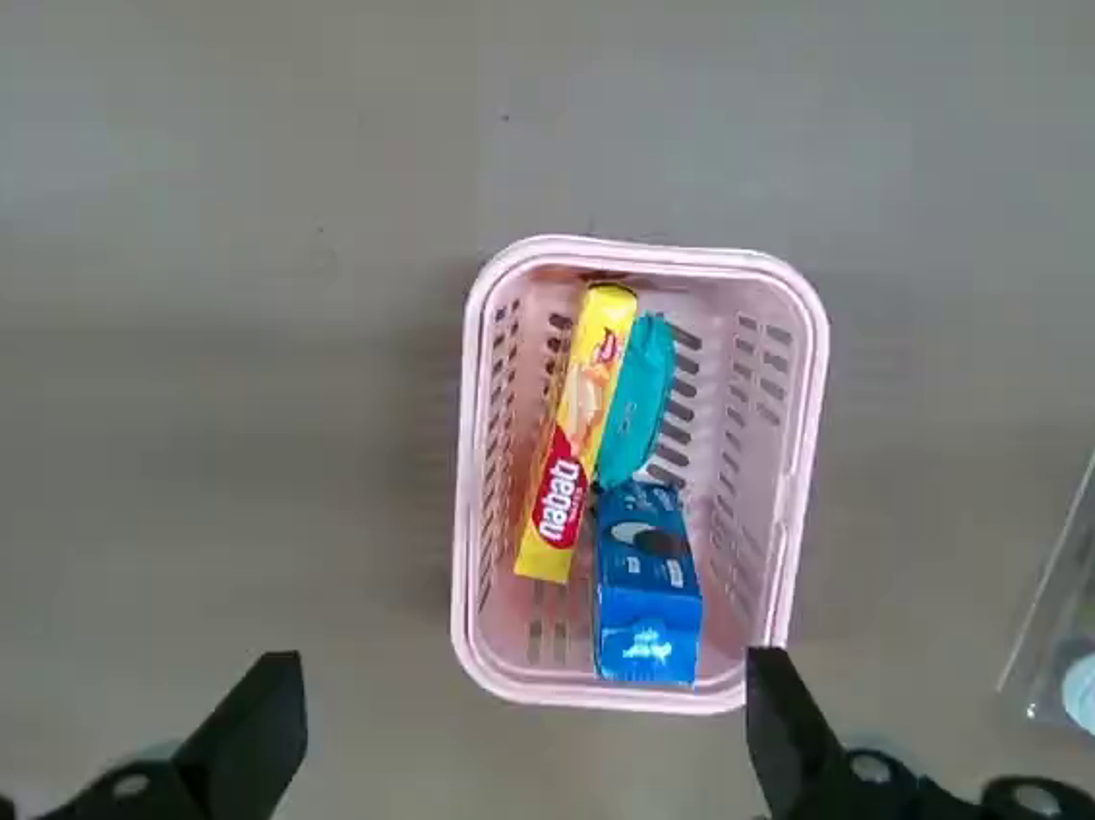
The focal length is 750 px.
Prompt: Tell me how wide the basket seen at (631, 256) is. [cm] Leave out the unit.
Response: 20.0

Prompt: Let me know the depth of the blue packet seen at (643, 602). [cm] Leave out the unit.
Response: 41.2

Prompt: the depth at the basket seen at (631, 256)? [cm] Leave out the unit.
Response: 39.8

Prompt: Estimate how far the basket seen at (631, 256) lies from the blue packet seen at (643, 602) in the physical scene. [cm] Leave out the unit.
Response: 18.9

